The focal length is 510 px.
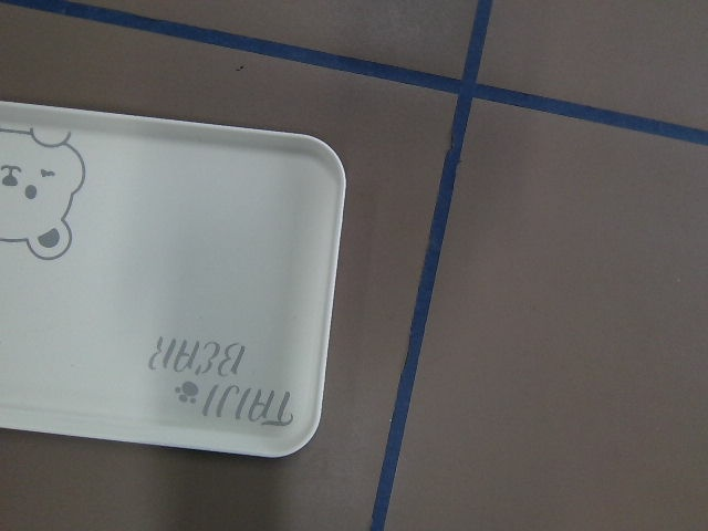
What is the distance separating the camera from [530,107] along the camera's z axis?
0.36 m

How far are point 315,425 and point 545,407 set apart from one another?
6.54 inches

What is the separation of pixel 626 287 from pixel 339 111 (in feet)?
0.79

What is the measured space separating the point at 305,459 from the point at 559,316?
0.21 metres

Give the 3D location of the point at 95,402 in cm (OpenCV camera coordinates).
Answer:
(-18.4, 9.8, 36.2)

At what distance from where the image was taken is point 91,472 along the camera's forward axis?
1.196 ft

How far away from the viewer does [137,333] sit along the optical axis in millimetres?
362

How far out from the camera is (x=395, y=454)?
14.49 inches

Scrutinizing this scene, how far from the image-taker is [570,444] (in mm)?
370

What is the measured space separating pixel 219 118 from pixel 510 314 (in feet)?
0.82

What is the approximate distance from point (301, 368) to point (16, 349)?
20.2cm

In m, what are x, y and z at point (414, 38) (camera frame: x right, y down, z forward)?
(0.041, -0.159, 0.360)

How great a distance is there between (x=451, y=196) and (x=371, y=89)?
0.10 m

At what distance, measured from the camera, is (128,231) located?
360 millimetres

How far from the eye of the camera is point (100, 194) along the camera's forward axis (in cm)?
35.9

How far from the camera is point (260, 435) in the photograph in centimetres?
36.4

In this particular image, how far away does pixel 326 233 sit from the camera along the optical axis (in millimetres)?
360

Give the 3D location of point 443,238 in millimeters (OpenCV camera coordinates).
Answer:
(62, -18, 364)
